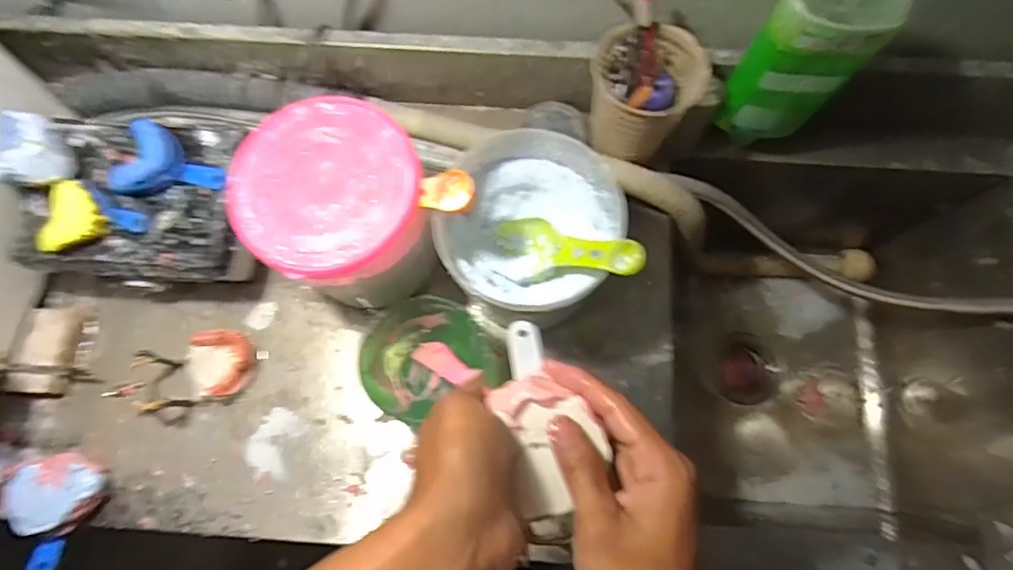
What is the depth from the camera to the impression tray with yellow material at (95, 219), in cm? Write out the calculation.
Edge pixels: (34, 242), (147, 216)
True size parallel to the image plane ≈ 11.0 cm
Size in the image = √((147 − 34)² + (242 − 216)²) = 116 px
Focal length ≈ 540 px
Depth = focal length × true size ÷ size in the image = 540 × 11.0 ÷ 116 = 51.2 cm
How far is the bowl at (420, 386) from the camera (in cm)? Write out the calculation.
Edge pixels: (368, 397), (491, 334)
True size parallel to the image plane ≈ 13.8 cm
Size in the image = √((491 − 368)² + (397 − 334)²) = 138 px
Depth = focal length × true size ÷ size in the image = 540 × 13.8 ÷ 138 = 54.0 cm
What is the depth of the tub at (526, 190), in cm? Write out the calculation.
Edge pixels: (543, 129), (543, 328)
True size parallel to the image plane ≈ 19.1 cm
Size in the image = 328 − 129 = 199 px
Depth = focal length × true size ÷ size in the image = 540 × 19.1 ÷ 199 = 51.8 cm
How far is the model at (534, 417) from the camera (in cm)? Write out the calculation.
Edge pixels: (520, 321), (569, 514)
True size parallel to the image plane ≈ 12.5 cm
Size in the image = √((569 − 520)² + (514 − 321)²) = 199 px
Depth = focal length × true size ÷ size in the image = 540 × 12.5 ÷ 199 = 33.9 cm
